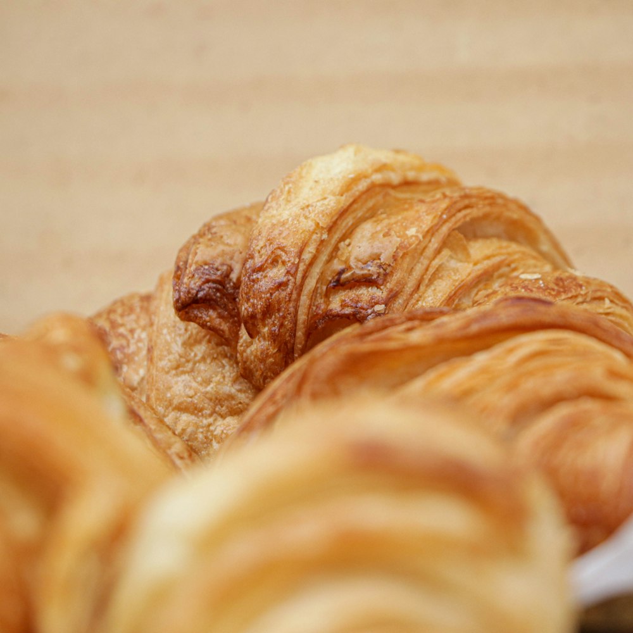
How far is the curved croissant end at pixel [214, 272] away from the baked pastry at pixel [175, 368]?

2.4 cm

